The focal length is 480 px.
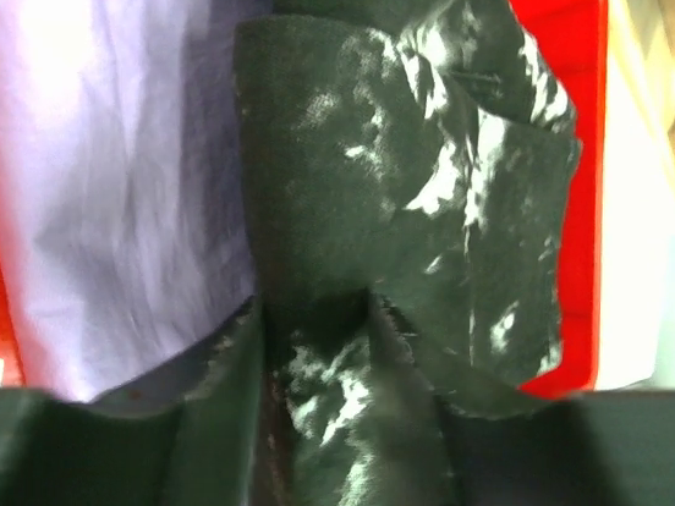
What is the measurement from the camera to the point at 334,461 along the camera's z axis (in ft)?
0.46

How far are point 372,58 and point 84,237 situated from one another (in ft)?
0.33

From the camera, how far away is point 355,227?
0.442 ft

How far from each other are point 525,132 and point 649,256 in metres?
0.52

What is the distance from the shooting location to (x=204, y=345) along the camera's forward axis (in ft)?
0.34

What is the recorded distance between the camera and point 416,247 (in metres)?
0.16

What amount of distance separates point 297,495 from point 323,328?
1.93 inches

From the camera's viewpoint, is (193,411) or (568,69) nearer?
(193,411)

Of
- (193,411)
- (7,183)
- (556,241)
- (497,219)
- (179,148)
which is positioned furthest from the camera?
(556,241)

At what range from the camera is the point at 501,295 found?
0.27 m

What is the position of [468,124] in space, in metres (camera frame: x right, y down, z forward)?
(0.053, -0.053, 0.195)

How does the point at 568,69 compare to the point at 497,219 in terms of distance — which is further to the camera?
the point at 568,69

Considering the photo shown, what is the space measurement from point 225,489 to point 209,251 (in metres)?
0.11

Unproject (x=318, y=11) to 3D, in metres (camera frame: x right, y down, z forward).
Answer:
(-0.006, -0.071, 0.139)

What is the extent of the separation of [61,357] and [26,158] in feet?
0.20

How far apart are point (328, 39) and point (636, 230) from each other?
616mm

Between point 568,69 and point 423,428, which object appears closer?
point 423,428

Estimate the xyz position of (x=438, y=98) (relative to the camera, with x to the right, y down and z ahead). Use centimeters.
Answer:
(3.3, -5.2, 16.0)

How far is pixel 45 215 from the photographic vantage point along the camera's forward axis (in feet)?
0.44

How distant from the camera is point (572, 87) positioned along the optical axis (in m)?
0.33

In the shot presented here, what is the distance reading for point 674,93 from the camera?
65.4cm

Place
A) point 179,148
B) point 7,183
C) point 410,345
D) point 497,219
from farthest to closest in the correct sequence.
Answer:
point 497,219
point 179,148
point 7,183
point 410,345

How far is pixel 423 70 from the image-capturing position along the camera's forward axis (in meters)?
0.15
